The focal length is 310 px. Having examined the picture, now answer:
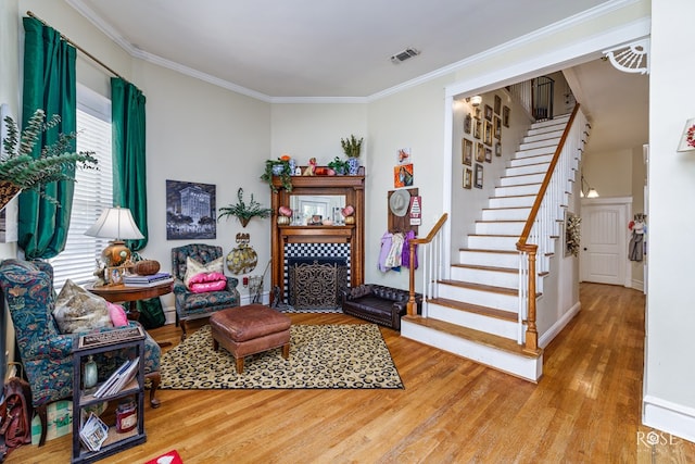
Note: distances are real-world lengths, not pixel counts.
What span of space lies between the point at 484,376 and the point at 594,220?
23.1 ft

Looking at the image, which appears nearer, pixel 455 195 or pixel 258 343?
pixel 258 343

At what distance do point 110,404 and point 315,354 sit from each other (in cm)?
160

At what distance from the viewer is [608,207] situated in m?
7.39

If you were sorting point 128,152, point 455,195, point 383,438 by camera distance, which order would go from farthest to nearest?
point 455,195
point 128,152
point 383,438

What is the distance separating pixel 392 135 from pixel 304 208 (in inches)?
68.9

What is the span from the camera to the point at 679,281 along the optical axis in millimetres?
1982

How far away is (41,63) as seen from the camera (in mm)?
2350

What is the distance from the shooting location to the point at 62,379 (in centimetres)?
181

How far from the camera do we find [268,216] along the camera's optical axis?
489cm

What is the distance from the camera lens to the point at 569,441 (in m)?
1.89

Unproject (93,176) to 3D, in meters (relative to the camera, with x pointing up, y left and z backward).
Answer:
(0.57, 2.60, -3.21)

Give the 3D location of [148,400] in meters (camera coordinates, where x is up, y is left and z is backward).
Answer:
(-1.21, 1.43, -2.24)

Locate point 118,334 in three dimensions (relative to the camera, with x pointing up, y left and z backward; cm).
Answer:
(-60, 134, -183)

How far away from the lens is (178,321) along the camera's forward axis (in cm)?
376

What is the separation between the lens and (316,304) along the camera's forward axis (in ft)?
15.6

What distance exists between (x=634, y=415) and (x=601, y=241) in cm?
684

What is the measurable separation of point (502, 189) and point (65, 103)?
5314 mm

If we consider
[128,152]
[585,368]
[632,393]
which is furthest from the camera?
[128,152]

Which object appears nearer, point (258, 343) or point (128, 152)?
point (258, 343)

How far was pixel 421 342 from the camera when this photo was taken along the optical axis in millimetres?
3434

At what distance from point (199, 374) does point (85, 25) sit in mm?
3416
